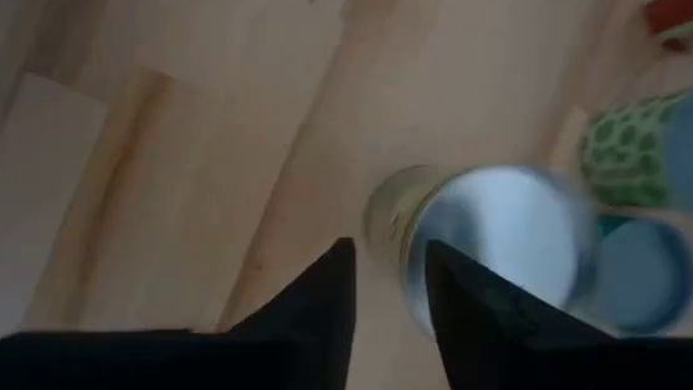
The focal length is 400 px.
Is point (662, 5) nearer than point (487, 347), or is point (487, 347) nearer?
point (487, 347)

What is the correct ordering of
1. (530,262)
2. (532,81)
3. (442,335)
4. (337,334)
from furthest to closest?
(532,81), (530,262), (442,335), (337,334)

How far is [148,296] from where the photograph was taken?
0.212 metres

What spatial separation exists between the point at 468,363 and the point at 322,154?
155 millimetres

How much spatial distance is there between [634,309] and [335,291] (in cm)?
21.3

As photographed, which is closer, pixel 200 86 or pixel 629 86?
pixel 200 86

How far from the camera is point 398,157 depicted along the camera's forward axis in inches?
8.71

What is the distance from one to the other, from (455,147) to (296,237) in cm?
10.1

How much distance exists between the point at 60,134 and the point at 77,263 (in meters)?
0.065

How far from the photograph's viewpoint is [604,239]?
0.673 ft

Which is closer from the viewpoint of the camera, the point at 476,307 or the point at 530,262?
the point at 476,307

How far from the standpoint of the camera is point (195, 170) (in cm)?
21.1

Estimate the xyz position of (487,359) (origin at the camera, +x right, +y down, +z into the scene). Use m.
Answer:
(0.025, 0.029, 0.069)

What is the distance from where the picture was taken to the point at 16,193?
203mm

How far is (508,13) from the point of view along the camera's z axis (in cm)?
22.3

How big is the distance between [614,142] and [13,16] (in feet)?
1.013

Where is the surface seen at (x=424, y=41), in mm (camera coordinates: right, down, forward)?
(43, -85, 219)

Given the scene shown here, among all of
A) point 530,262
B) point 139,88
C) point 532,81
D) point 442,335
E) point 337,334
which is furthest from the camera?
point 532,81

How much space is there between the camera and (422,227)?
0.134m

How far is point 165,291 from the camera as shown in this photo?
213mm

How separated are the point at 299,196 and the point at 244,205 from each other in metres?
0.030

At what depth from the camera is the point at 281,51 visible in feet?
0.696

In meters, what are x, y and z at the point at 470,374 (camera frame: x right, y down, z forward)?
(0.024, 0.035, 0.077)
